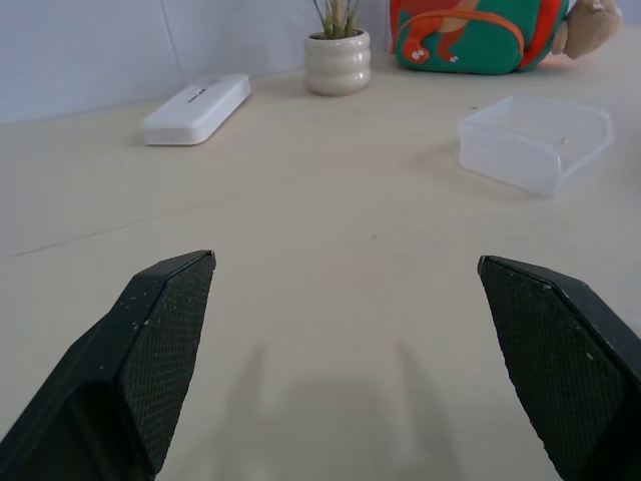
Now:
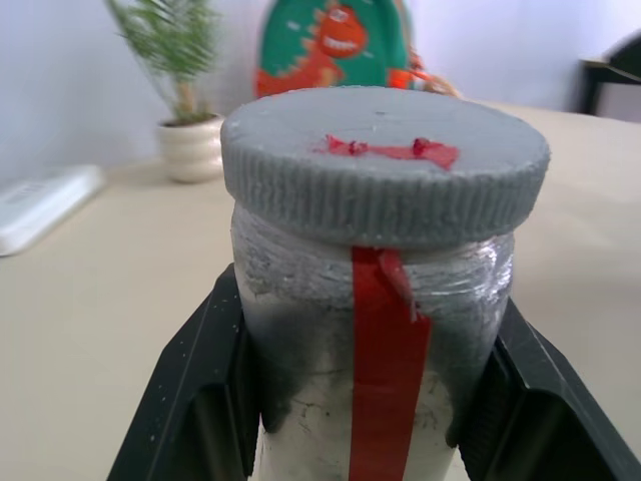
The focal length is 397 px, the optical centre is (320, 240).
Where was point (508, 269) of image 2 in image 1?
out of view
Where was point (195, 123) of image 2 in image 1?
[343, 38]
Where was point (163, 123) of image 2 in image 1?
[312, 36]
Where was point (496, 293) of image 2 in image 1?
out of view
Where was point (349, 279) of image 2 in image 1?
out of view
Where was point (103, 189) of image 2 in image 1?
[250, 98]
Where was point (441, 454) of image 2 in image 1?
out of view
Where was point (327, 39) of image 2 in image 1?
out of view
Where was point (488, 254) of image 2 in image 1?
out of view
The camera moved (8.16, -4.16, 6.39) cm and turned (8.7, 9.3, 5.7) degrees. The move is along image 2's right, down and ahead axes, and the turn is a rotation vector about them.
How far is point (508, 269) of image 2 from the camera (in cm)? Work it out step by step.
Same point in image 1: out of view, so can't triangulate
Depth ≈ 6.0 cm
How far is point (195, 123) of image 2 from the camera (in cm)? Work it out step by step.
Same point in image 1: (343, 38)
Lens distortion: small
Without the rotation = (343, 38) rotated by (-8.7, -9.3, -5.7) degrees = (263, 110)
Disparity in x = 263 - 195 = 68 px
Pixels from centre = 263 - 320 = -57 px
Depth = (focal length · move right - pixels from centre · move ahead) / disparity = (397 · 8.16 - (-57) · 6.39) / 68 = (3239.52 - (-364.23)) / 68 = 3603.75 / 68 = 53.0 cm
